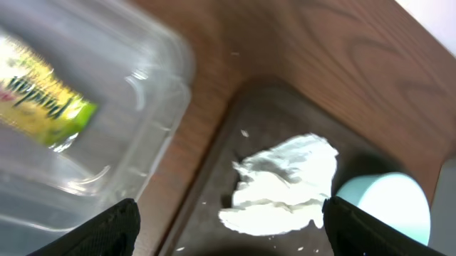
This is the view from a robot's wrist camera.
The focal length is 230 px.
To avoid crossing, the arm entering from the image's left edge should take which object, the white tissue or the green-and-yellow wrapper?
the green-and-yellow wrapper
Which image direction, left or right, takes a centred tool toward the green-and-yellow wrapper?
left
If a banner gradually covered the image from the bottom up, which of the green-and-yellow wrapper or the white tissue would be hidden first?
the white tissue
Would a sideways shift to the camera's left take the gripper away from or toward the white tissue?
away from
